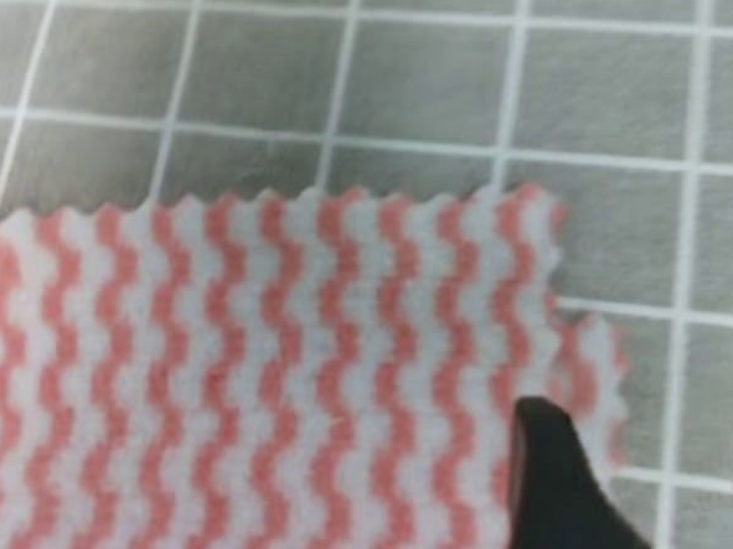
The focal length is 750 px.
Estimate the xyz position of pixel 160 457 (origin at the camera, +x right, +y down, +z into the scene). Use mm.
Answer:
(-51, 46, 187)

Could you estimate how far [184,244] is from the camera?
0.20 meters

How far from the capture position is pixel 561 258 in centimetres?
19.7

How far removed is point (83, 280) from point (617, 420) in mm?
143

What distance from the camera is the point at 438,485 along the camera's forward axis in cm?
17.9

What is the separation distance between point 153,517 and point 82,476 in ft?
0.07

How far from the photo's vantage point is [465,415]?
0.603ft

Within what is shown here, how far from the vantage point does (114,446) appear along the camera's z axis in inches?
7.48

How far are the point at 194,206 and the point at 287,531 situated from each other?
0.09m

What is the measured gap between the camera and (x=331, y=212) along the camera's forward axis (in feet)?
0.66

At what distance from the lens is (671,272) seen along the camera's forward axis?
0.632 feet

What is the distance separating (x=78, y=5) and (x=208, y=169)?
0.07 m

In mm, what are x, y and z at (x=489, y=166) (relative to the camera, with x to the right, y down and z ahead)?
(33, -29, 207)

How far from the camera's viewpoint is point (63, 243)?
212 millimetres

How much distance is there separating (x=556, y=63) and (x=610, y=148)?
0.096 feet

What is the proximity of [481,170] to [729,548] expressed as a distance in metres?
0.11

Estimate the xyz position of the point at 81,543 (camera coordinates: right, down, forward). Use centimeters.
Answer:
(-6.9, 6.5, 18.3)

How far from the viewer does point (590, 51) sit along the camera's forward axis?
0.700 feet
